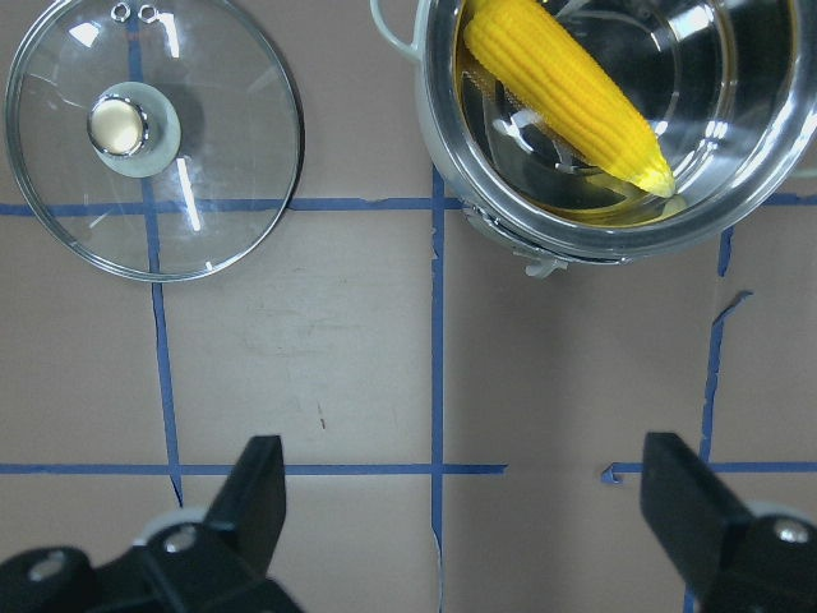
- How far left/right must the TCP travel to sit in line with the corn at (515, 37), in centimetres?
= right by 4
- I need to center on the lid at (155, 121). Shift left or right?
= left
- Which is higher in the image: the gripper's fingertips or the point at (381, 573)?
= the gripper's fingertips
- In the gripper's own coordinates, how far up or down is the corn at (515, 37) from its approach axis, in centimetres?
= up by 16
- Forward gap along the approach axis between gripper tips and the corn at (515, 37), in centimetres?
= 26
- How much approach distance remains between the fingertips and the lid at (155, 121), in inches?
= 12
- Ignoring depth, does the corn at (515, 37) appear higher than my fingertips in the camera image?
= yes
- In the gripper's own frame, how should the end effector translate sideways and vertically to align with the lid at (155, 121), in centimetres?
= left by 21, up by 11
